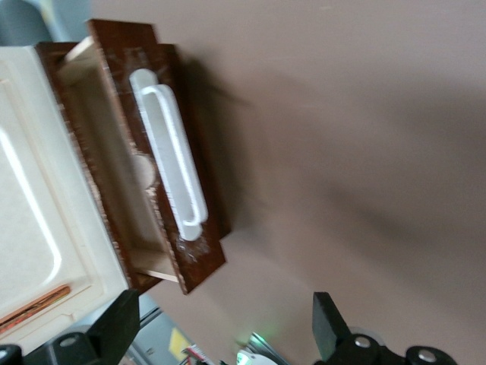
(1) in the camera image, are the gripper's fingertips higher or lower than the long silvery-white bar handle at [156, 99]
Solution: lower
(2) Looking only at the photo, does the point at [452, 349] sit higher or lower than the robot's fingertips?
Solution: lower
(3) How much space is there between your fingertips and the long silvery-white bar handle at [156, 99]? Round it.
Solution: 24 centimetres
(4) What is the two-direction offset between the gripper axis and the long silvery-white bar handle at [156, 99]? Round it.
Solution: left by 9 centimetres and up by 12 centimetres
